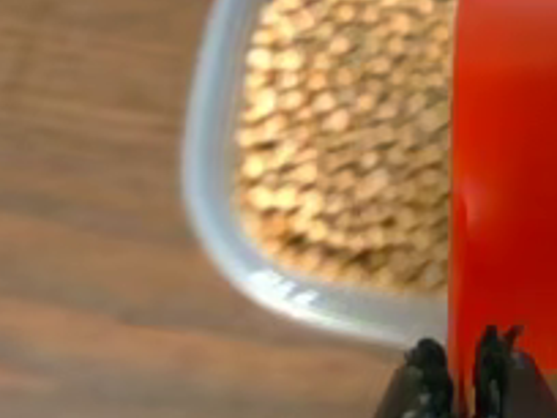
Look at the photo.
**Question:** Depth estimate for the surface at [137, 370], please. Answer in millimeters. No need to be exact. Leave out the unit.
**Answer:** 285

**Question:** distance the surface at [154, 411] and the surface at [36, 394]
Answer in millimeters. No need to be exact. Leave out the unit.
**Answer:** 34

**Question:** Give the 3D distance separating the surface at [137, 370] and the surface at [416, 249]. Answer in millimeters. No need to be exact. Leave out the unit.
**Answer:** 96

**Question:** how far away is the surface at [154, 411] from the camera in this shot
Answer in millimeters. No need to be exact. Leave out the unit.
**Answer:** 283

**Question:** How much distance separates the camera from the surface at [309, 64] (millimeters)? No need to be exact. Leave out the unit.
**Answer:** 245

**Question:** Estimate the camera's range to the surface at [31, 80]. Answer in millimeters. No need to be exact. Leave out the unit.
**Answer:** 303

